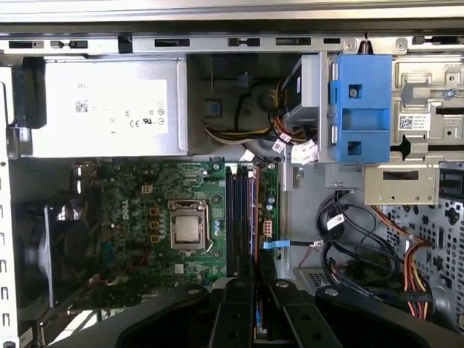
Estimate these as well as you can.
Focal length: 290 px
(1) A gripper sweeps horizontally across the image from the right edge to the left edge. Which does it pass first, the grey power supply or the processor socket?
Solution: the processor socket
(2) To swap the grey power supply and the processor socket, which way should someone at the camera slide the processor socket, right or left?
Solution: left
(3) Discarding the one that sits lower in the picture, which of the grey power supply or the processor socket is kept?
Solution: the grey power supply
(4) In a depth map from this camera where larger values mean farther, would the processor socket have a larger value than the grey power supply?
Solution: yes
